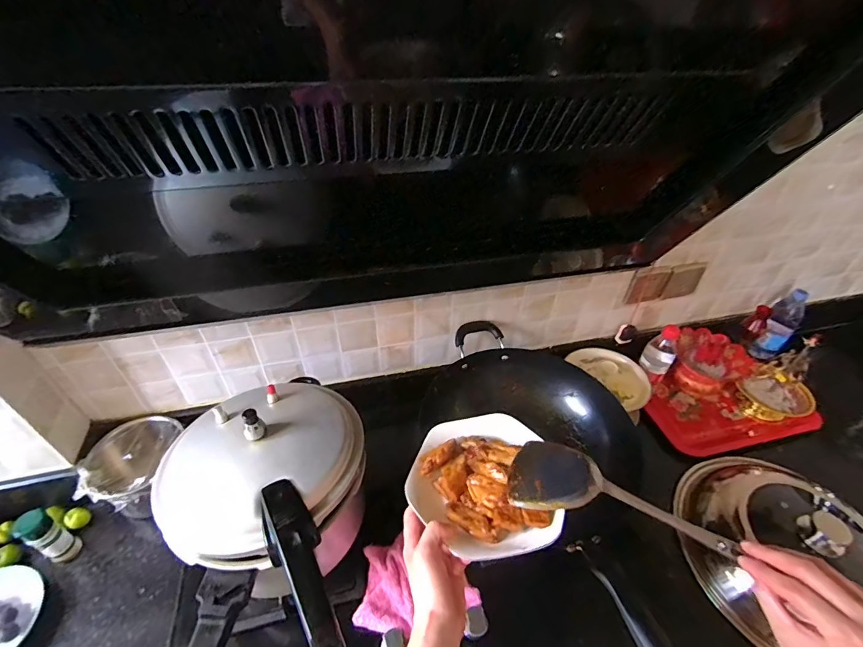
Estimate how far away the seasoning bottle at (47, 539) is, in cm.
66.9
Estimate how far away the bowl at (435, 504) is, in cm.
51.0
